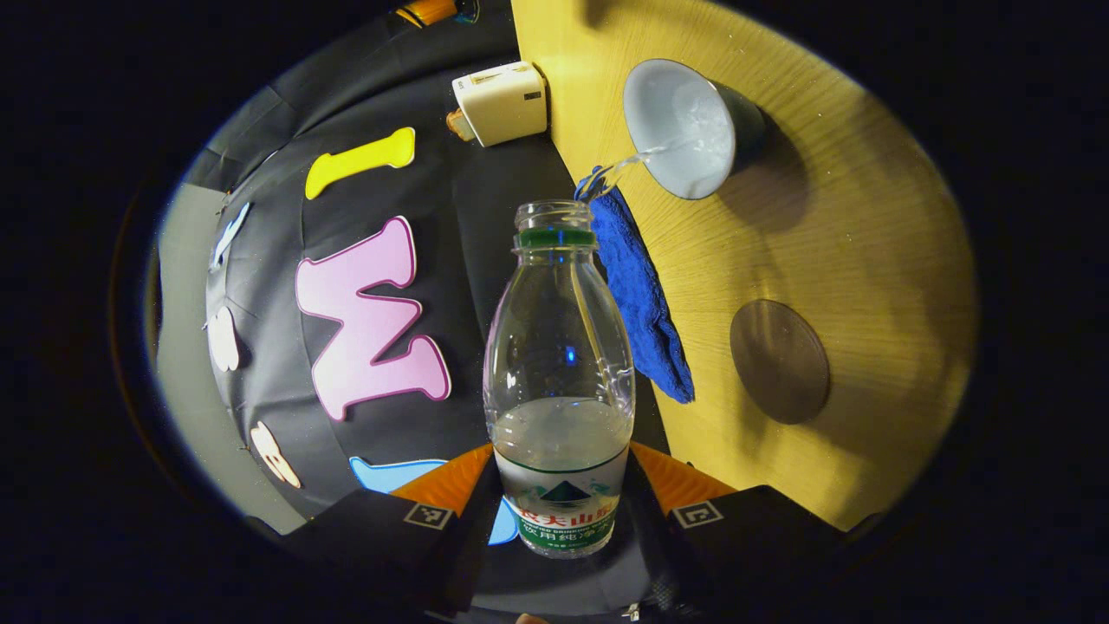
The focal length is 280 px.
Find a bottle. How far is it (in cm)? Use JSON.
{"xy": [560, 373], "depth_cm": 9.1}
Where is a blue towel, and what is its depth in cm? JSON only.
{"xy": [633, 278], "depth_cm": 35.0}
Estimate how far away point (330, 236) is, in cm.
39.9
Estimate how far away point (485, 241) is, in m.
0.452
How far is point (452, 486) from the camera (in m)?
0.088
